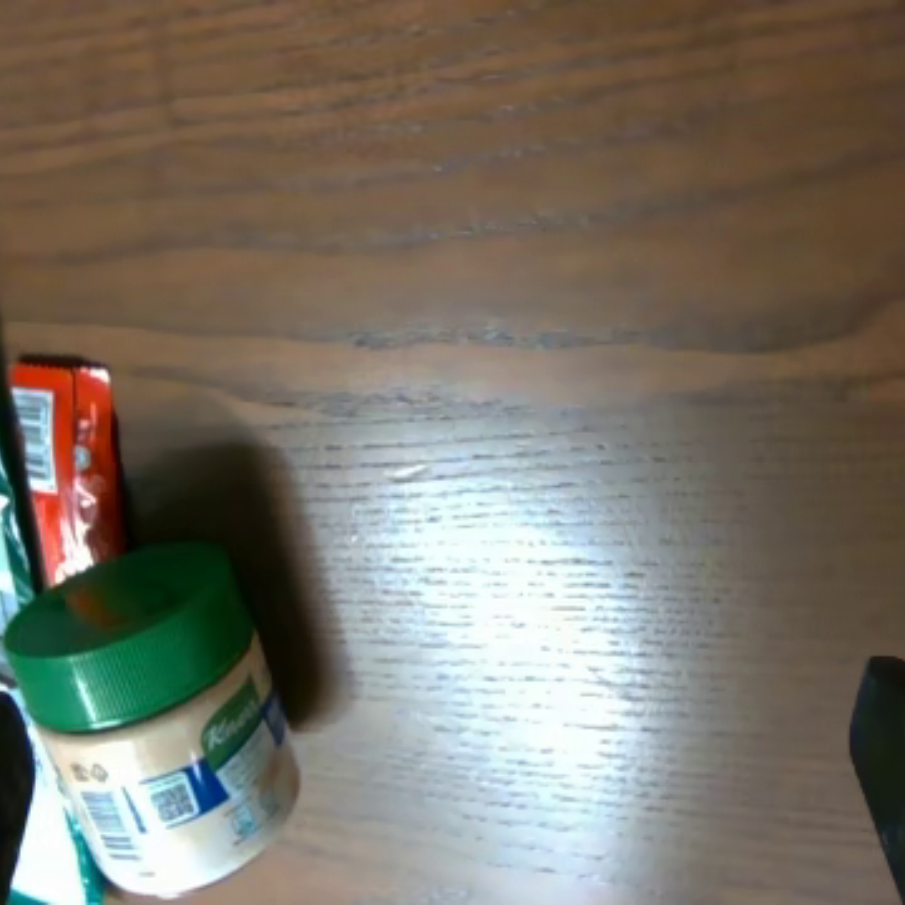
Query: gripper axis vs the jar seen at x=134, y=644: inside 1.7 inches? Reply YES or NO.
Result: NO
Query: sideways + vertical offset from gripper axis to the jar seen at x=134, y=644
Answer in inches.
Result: 2.9 inches left / 2.5 inches down
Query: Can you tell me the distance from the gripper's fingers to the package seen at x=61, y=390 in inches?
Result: 7.9 inches
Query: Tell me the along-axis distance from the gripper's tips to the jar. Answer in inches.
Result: 3.9 inches
